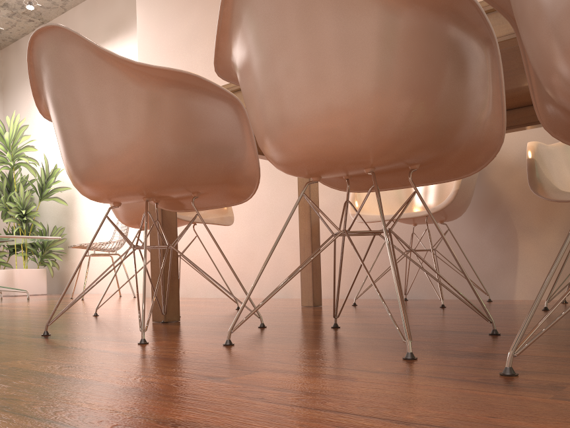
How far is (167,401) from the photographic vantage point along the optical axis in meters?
0.78

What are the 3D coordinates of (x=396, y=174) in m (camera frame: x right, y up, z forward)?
(0.31, 0.11, 1.64)

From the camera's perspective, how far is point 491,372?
3.10 ft

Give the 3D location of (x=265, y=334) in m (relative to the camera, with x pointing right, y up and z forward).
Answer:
(-0.06, -0.34, 1.63)

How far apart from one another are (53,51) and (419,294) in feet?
7.91

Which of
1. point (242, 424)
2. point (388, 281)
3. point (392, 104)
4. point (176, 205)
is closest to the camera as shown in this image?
point (242, 424)

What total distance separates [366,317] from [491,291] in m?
1.25

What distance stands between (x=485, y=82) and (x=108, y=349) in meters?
1.10

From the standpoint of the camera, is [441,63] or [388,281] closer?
[441,63]

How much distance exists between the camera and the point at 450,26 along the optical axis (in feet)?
4.23

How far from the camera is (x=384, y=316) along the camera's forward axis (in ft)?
7.20

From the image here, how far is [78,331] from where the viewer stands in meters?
1.86

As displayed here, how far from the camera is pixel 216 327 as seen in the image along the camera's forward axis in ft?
6.24

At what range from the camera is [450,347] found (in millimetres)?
1263

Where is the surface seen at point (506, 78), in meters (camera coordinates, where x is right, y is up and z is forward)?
(0.72, 0.44, 1.98)

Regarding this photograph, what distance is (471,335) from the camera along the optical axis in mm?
1492

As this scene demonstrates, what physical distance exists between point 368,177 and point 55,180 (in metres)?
5.96

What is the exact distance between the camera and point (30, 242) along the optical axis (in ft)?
17.8

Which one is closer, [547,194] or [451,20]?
[451,20]

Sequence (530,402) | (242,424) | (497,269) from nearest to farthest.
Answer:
(242,424)
(530,402)
(497,269)

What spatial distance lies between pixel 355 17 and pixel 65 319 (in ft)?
6.11

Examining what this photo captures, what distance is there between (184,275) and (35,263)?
3.77 m

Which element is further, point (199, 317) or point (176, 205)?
point (199, 317)
